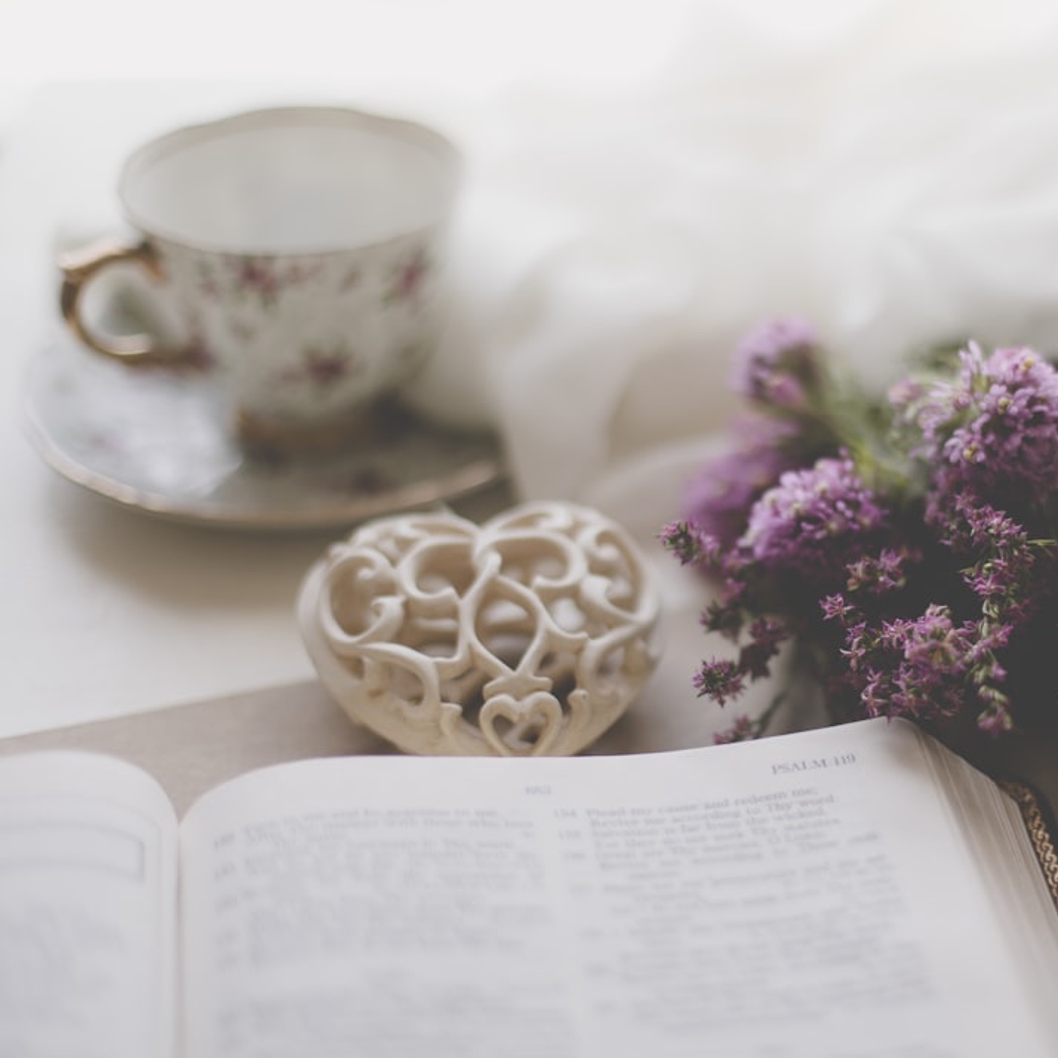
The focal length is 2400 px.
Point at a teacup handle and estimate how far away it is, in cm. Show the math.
Pixel: (85, 274)
Edges: (94, 243), (129, 363)
Apparent size = √((129 − 94)² + (363 − 243)²) = 125 px
True size ≈ 3.3 cm
Depth = focal length × true size / apparent size = 2400 × 3.3 / 125 = 63.4 cm
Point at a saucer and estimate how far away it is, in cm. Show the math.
Pixel: (212, 467)
Edges: (25, 414), (497, 480)
Apparent size = √((497 − 25)² + (480 − 414)²) = 477 px
True size ≈ 13.2 cm
Depth = focal length × true size / apparent size = 2400 × 13.2 / 477 = 66.4 cm
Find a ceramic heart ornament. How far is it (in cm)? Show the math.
Pixel: (485, 630)
Edges: (301, 630), (657, 627)
Apparent size = √((657 − 301)² + (630 − 627)²) = 356 px
True size ≈ 8.4 cm
Depth = focal length × true size / apparent size = 2400 × 8.4 / 356 = 56.6 cm
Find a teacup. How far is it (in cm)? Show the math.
Pixel: (283, 261)
Edges: (61, 308), (443, 231)
Apparent size = √((443 − 61)² + (308 − 231)²) = 390 px
True size ≈ 10.7 cm
Depth = focal length × true size / apparent size = 2400 × 10.7 / 390 = 65.8 cm
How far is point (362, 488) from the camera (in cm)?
65.5
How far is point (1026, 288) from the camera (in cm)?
62.2
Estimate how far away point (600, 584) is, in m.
0.575
